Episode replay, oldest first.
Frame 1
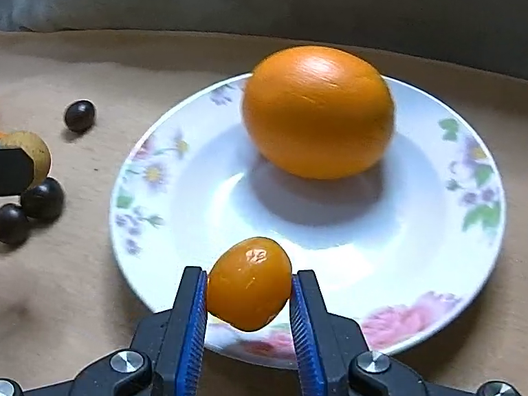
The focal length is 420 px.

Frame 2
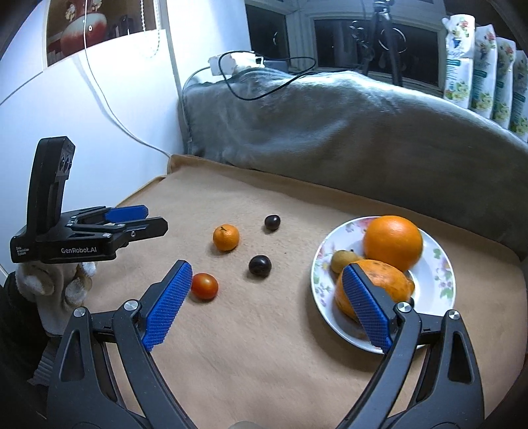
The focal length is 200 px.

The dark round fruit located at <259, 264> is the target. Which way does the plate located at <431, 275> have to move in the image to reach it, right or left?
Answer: Left.
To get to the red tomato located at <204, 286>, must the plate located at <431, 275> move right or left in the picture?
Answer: Left.
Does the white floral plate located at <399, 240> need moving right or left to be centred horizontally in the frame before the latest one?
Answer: Left.
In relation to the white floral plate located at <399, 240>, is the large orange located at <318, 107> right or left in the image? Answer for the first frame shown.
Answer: Left.
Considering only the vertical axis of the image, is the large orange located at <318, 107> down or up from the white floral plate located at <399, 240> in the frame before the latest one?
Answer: Up.
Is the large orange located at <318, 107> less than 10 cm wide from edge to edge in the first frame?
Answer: Yes.
